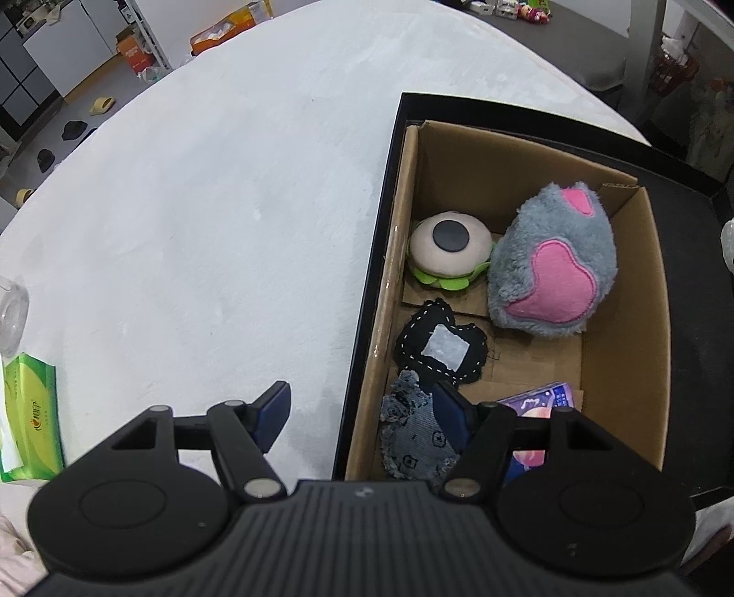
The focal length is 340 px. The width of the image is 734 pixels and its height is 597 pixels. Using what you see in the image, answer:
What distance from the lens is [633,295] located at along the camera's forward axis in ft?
0.52

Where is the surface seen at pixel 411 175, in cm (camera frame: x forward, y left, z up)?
(16.4, -2.5, 6.7)

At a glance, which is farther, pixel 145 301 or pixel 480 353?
pixel 145 301

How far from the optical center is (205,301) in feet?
0.87

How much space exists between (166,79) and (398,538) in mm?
668

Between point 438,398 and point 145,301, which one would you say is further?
point 145,301

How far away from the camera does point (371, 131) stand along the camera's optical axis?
0.31 meters

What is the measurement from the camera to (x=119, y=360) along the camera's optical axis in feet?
0.84

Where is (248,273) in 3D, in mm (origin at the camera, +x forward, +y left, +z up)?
(270, 94, 28)

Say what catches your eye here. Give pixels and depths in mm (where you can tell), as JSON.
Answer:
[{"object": "green tissue pack", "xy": [30, 413]}, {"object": "clear container", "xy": [11, 316]}, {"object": "purple printed packet", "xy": [542, 404], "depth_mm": 179}]

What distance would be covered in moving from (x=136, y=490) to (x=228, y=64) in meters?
0.56

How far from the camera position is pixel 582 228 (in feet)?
0.50

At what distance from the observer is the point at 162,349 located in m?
0.26

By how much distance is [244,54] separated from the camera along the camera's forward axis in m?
0.40

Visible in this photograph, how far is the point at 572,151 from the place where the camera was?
275mm

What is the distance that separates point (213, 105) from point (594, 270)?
458 millimetres

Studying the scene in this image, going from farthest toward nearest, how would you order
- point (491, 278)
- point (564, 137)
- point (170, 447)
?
point (564, 137) → point (491, 278) → point (170, 447)

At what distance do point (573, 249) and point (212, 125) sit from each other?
0.41 m
